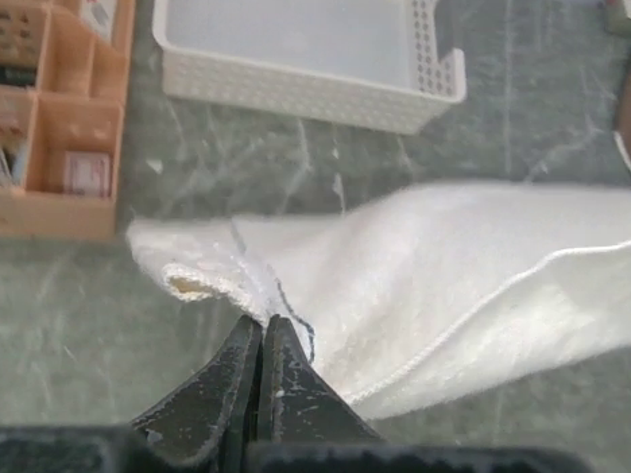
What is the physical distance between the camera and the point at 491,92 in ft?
2.291

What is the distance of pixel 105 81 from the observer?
1.707 ft

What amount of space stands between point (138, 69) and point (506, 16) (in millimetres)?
470

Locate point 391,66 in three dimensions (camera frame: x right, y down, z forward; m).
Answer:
(0.084, -0.189, 0.659)

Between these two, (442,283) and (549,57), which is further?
(549,57)

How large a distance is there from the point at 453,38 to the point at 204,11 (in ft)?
0.840

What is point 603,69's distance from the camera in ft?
2.549

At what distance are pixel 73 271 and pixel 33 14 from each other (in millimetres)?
207

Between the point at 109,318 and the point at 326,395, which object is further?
the point at 109,318

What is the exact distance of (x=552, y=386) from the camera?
0.587 m

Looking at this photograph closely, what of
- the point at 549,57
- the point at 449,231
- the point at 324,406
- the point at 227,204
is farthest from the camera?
the point at 549,57

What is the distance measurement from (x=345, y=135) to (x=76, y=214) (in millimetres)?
291

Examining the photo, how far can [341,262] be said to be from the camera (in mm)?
189

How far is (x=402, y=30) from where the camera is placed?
678 millimetres

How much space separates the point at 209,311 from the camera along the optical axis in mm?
502

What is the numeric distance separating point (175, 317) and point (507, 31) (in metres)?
0.546

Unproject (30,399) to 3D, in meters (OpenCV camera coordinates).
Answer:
(-0.220, 0.126, 0.435)

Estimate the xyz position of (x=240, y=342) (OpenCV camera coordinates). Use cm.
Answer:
(-1.5, 2.1, 11.5)

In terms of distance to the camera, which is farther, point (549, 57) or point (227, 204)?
point (549, 57)

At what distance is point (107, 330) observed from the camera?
47.0 cm

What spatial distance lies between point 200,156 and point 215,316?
15.4cm

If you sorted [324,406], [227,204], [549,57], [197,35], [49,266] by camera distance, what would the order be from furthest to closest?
[549,57]
[197,35]
[227,204]
[49,266]
[324,406]

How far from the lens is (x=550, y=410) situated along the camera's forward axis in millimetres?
577
